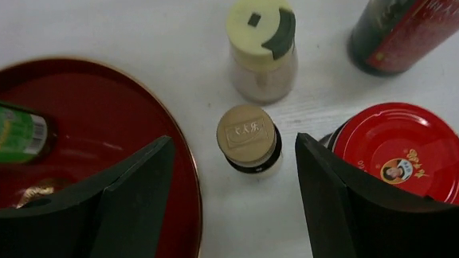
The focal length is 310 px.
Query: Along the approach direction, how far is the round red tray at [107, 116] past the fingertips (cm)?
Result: around 10.7 centimetres
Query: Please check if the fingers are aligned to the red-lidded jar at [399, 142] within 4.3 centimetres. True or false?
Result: false
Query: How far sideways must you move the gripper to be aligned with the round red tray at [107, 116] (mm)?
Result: left: 129 millimetres
